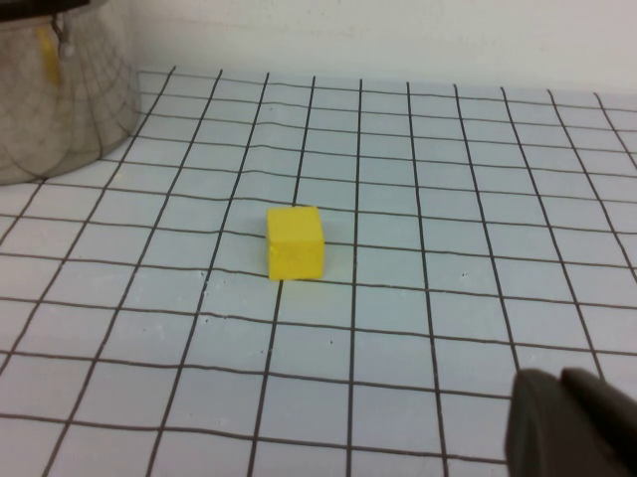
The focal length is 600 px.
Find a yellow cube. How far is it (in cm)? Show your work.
Pixel: (295, 241)
Endpoints: (294, 207), (296, 279)
Apparent size = sqrt((296 - 294)^2 + (279 - 207)^2) = 72 px
True size: about 5.0 cm
Depth = focal length * true size / apparent size = 600 * 5.0 / 72 = 41.7 cm
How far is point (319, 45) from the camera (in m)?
0.663
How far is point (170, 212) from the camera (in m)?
0.468
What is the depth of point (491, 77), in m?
0.675
